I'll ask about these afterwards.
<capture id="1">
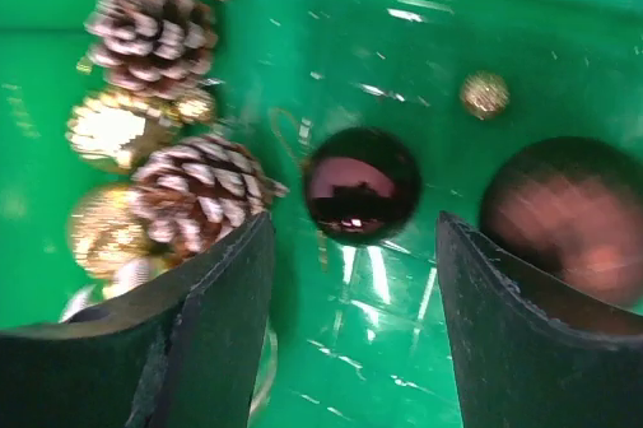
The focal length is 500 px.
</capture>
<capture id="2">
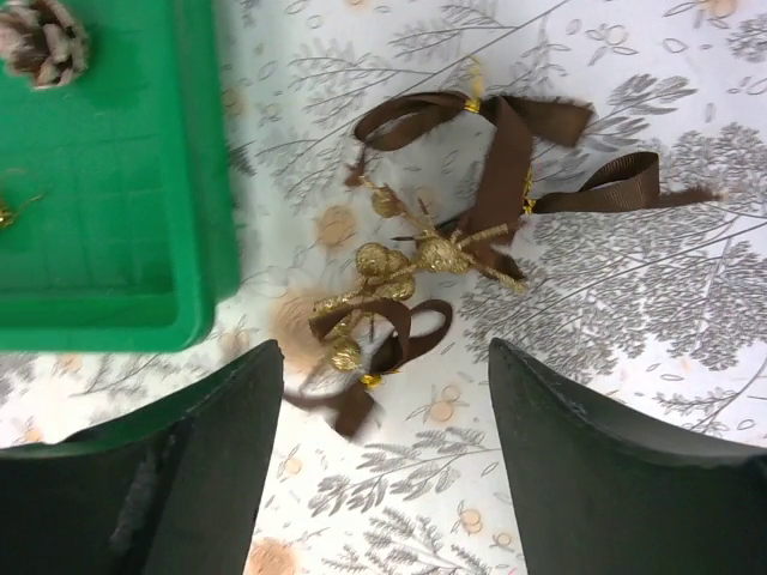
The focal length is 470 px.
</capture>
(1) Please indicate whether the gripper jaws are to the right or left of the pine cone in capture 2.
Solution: Right.
